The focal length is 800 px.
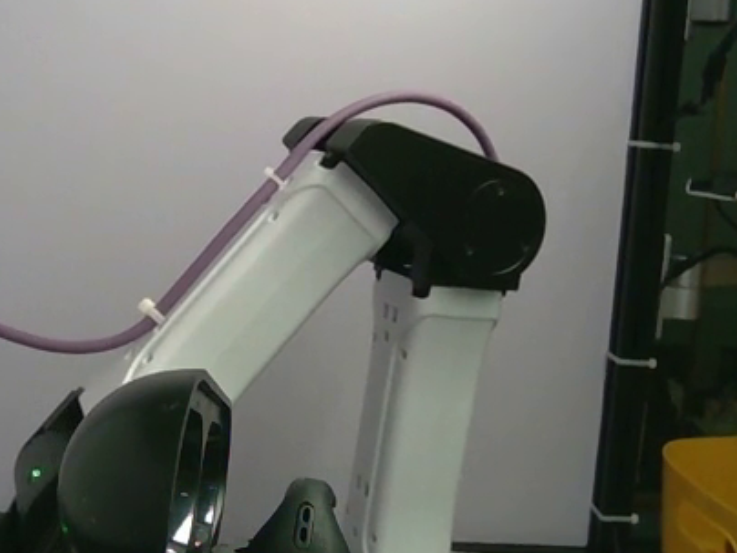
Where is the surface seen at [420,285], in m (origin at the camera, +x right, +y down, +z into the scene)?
(0.026, 0.004, 0.421)

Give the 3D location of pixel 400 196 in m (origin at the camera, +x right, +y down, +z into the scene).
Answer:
(0.014, -0.039, 0.391)

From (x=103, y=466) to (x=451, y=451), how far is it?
230mm

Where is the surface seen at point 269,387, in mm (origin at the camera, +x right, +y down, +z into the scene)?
(-101, 111, 795)

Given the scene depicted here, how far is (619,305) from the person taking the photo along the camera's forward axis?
0.80 meters

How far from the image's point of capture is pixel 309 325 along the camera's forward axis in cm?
78.6

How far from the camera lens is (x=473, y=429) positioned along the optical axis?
2.701 feet

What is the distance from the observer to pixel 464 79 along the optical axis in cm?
75.3

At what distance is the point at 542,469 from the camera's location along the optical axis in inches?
32.97

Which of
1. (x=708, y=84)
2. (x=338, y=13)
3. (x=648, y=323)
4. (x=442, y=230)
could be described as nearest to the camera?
(x=442, y=230)

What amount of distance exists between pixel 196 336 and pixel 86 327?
430 mm

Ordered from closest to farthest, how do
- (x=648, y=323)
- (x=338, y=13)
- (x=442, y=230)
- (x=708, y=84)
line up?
(x=442, y=230) < (x=708, y=84) < (x=338, y=13) < (x=648, y=323)

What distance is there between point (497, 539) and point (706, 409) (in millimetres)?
2372

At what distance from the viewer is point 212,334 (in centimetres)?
38.3

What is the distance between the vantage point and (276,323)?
1.301 feet

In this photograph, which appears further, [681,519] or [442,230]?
[681,519]

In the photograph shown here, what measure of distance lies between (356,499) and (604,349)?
0.42m

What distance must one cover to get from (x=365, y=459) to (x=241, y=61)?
41.9 centimetres

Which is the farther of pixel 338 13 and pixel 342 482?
pixel 342 482

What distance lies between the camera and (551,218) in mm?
788

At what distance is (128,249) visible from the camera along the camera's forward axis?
75.3 cm

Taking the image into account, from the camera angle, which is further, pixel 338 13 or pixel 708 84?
pixel 338 13

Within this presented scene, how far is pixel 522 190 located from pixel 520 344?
40.9 cm
